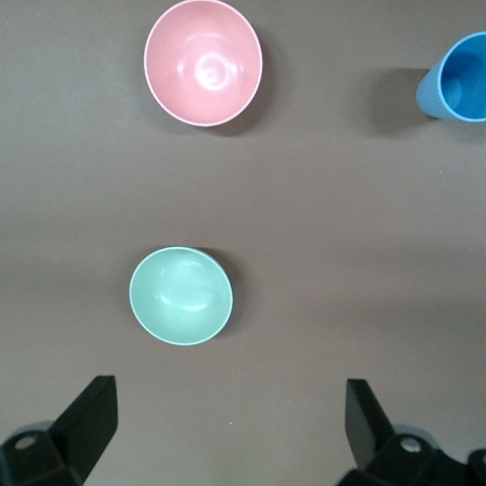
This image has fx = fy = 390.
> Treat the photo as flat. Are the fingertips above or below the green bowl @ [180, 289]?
Below.
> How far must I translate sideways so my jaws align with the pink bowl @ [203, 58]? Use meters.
Left 0.057 m.
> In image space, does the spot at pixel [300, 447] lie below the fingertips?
Yes.
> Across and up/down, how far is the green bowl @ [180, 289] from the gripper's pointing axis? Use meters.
Left 0.099 m and down 0.049 m.
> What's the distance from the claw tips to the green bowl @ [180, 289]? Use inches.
16.0 in.
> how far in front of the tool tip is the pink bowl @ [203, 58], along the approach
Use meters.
0.345 m.
